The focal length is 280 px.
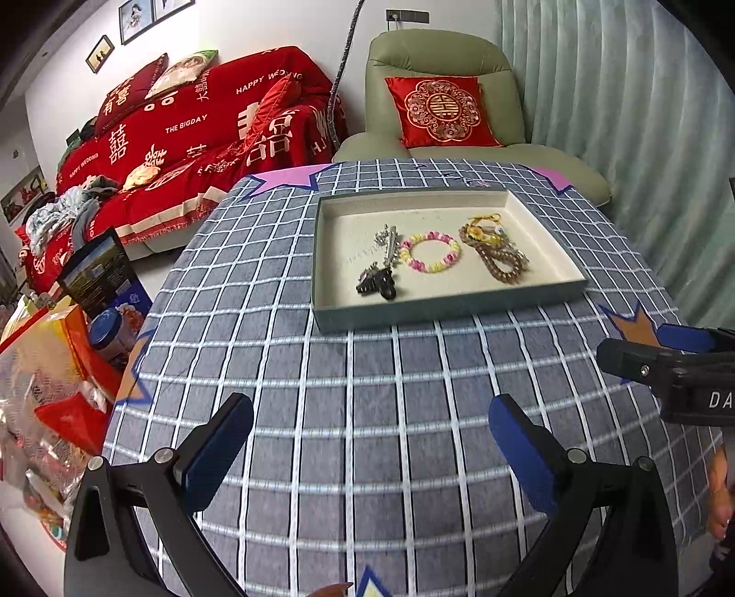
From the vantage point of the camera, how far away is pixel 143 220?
945mm

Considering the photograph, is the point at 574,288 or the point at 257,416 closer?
the point at 257,416

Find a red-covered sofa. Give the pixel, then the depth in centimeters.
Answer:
(193,138), 115.3 centimeters

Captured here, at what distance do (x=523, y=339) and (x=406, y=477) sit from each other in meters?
0.16

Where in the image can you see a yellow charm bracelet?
[483,230]

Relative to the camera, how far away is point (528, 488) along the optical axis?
67 mm

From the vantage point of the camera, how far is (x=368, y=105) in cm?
103.9

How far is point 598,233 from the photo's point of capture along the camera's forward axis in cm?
36.3

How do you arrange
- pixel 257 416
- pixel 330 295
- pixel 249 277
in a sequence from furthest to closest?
pixel 249 277
pixel 330 295
pixel 257 416

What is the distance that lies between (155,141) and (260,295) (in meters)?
1.79

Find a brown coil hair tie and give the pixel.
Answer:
(503,267)

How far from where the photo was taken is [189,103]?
1.04 meters

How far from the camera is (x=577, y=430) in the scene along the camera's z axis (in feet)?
0.57

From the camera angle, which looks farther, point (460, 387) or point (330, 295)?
point (330, 295)

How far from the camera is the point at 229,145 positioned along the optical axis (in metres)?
1.11

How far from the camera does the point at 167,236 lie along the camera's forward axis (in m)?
1.05

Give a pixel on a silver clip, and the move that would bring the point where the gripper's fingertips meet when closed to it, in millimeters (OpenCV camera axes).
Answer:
[389, 246], offset (22, -112, 186)

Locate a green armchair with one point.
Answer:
[441,60]

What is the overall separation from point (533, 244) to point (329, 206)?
28.6cm

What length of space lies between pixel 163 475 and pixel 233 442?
3.2 centimetres

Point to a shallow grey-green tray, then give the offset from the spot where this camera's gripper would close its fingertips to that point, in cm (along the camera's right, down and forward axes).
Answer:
(441, 308), offset (6.2, -4.0, 11.1)

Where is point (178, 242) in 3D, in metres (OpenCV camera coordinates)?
(-0.921, -0.346, 1.101)

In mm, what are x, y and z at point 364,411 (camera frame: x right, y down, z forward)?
(-4, 73, 206)
